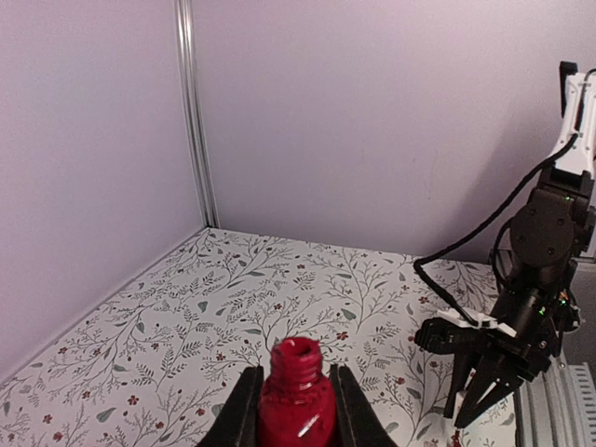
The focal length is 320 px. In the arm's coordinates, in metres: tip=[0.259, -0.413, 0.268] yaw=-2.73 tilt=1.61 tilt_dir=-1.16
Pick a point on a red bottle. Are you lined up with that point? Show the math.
Red bottle: at (296, 404)
Going straight down, the gripper lands: below the image
Error right in the image ≈ 0.001 m
Error up in the image ≈ -0.022 m (measured in the arm's xy plane; from this camera angle, the point appears above the landing spot)
Image right, in the arm's axes = (cos(yaw), sin(yaw)) = (cos(-2.73), sin(-2.73)) = (-0.916, -0.400)
Image up, in the arm's axes = (-sin(yaw), cos(yaw)) = (0.400, -0.916)
Move = error right × image right + error up × image up = 0.001 × (-0.916, -0.400) + (-0.022) × (0.400, -0.916) = (-0.010, 0.020) m
Target = tip + move = (0.259, -0.413) + (-0.010, 0.020) = (0.249, -0.393) m
Length of the move = √((-0.010)² + 0.020²) = 0.022 m
Lined up (within 0.02 m)? 0.022 ≥ 0.02, so no
